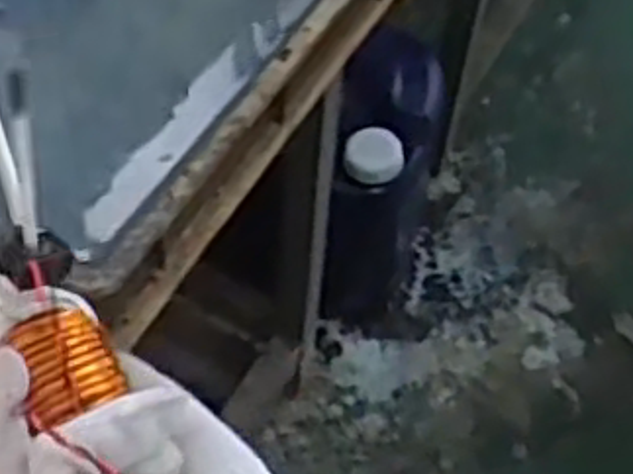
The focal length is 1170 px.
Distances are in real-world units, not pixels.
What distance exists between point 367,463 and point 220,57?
90.4 centimetres

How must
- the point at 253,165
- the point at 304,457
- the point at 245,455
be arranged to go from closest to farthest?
the point at 245,455 → the point at 253,165 → the point at 304,457

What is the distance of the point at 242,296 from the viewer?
1631 mm

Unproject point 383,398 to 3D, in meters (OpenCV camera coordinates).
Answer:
(0.096, 0.234, 1.699)

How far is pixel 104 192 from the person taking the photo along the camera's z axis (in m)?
0.768

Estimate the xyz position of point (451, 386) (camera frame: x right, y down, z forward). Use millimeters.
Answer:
(196, 218, 1711)

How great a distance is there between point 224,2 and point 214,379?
94.2 cm

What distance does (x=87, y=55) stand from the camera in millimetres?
877

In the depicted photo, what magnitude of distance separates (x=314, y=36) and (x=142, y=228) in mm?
198

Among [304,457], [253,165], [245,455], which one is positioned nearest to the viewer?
[245,455]

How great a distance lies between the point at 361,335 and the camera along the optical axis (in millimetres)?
1738

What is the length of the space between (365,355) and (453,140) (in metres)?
0.432

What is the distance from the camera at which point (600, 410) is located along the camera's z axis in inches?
67.67

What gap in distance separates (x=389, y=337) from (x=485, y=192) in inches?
14.13

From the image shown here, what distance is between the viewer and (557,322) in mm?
1815

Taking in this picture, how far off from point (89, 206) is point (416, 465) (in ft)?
3.179

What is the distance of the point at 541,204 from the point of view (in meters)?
1.982

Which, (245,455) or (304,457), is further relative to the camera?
(304,457)

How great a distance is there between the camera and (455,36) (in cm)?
164.3

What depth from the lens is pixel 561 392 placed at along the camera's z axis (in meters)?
1.725

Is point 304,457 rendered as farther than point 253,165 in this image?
Yes

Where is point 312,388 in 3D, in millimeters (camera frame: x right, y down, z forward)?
(-6, 217, 1673)
